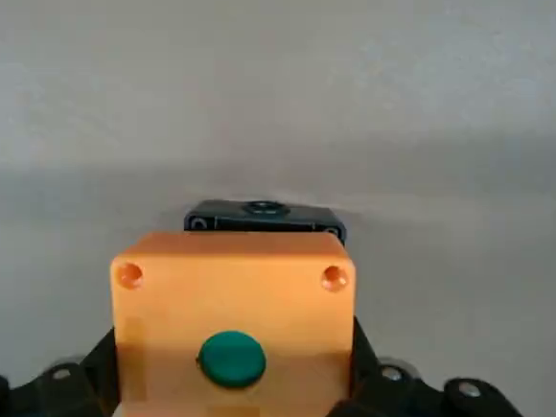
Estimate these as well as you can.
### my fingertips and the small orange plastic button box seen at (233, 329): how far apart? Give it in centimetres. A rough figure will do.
approximately 4 cm

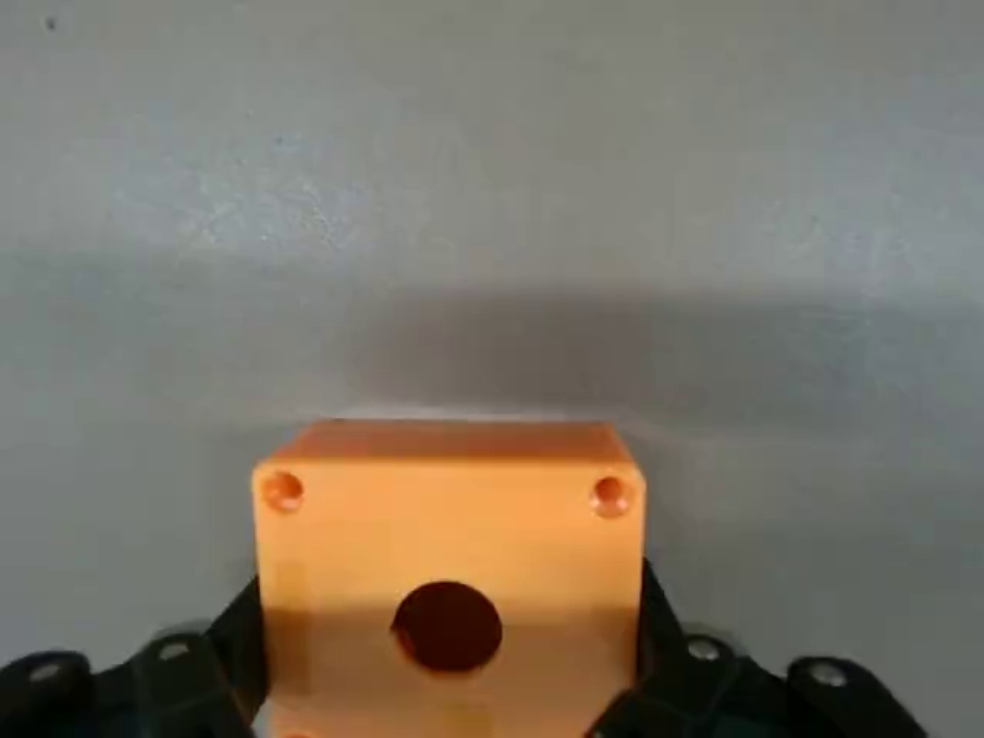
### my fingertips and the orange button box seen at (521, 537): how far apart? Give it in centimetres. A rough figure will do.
approximately 5 cm

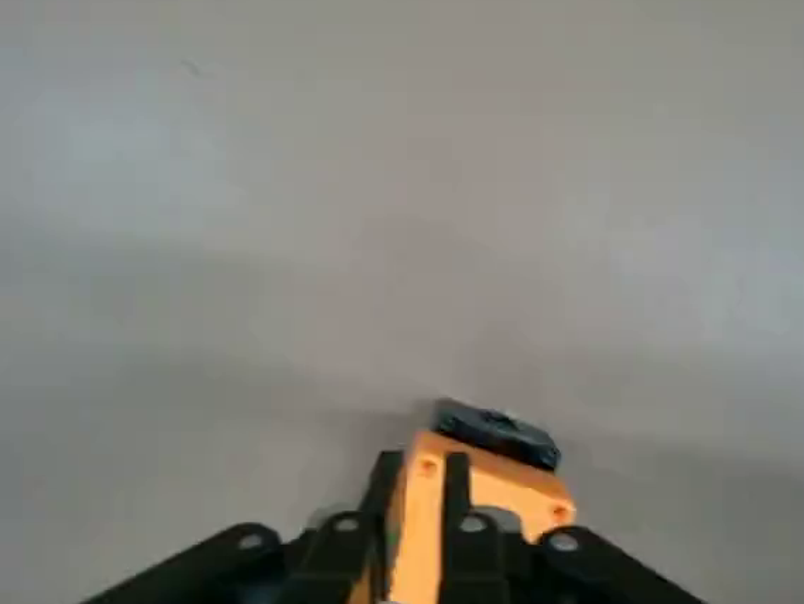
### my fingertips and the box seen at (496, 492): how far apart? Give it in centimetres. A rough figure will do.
approximately 11 cm

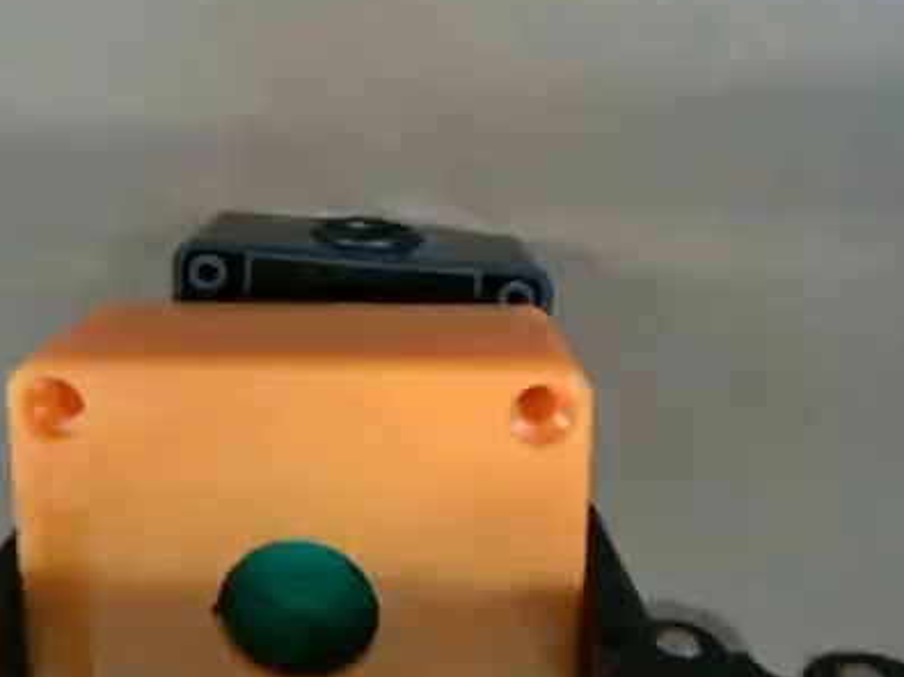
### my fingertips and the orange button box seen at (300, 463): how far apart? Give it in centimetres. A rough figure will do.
approximately 5 cm

